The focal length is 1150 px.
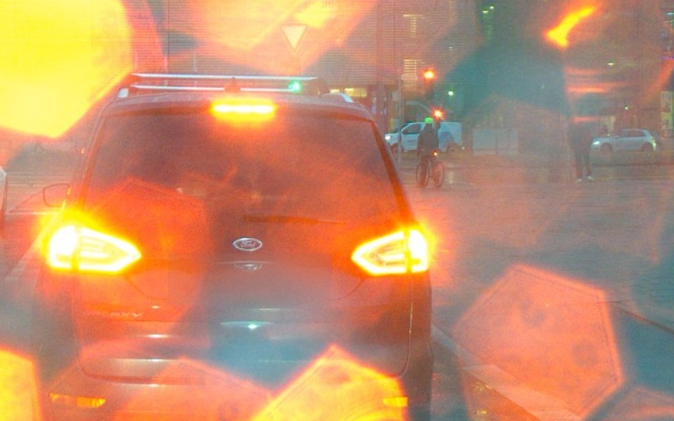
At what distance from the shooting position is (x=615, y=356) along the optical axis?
8.61 metres

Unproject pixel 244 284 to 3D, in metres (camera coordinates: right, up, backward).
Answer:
(-0.37, -0.29, -4.64)

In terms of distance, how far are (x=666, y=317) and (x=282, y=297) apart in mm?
5998

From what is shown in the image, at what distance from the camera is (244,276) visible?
4707mm

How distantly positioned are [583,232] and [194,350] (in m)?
11.8

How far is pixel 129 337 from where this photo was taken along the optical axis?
4.60 m

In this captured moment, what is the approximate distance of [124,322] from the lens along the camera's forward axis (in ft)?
15.3

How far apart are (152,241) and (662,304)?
22.0 feet

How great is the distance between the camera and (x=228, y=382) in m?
4.61

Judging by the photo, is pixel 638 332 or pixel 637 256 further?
pixel 637 256

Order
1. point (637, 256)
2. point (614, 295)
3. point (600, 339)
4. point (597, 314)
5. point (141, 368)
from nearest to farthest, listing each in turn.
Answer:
point (141, 368), point (600, 339), point (597, 314), point (614, 295), point (637, 256)

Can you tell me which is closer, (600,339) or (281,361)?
(281,361)

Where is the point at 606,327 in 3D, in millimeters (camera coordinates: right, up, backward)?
(2117, -874, -9477)

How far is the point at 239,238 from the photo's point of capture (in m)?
4.71

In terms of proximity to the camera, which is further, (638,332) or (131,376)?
(638,332)

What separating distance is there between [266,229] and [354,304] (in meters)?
0.46

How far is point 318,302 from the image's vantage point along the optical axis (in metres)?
4.73

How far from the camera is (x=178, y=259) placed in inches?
184

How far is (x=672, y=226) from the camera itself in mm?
16182

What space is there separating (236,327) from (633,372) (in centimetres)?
416

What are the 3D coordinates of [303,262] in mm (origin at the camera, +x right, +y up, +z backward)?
(-139, -201, -4728)

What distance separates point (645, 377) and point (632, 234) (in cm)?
810

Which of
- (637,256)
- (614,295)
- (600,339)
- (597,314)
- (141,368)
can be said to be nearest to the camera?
(141,368)
